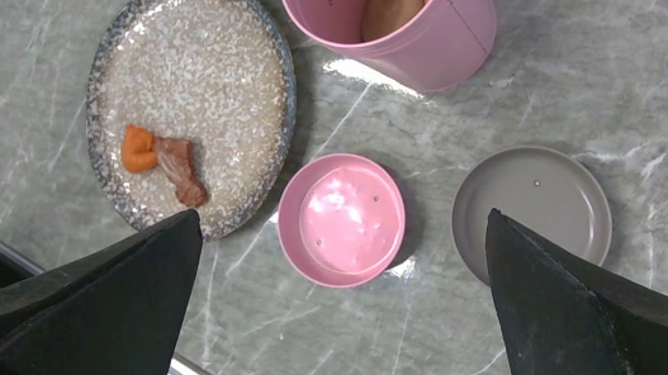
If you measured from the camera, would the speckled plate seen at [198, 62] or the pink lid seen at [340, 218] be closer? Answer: Pretty sure it's the pink lid.
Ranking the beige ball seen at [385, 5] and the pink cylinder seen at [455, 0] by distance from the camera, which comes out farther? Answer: The beige ball, I'd say.
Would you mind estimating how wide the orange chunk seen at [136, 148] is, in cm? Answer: It's about 3.5 cm across.
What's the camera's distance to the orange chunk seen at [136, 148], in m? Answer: Maybe 0.519 m.
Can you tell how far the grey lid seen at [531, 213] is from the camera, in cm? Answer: The depth is 38.1 cm.
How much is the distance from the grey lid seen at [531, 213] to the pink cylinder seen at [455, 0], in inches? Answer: ~7.1 in
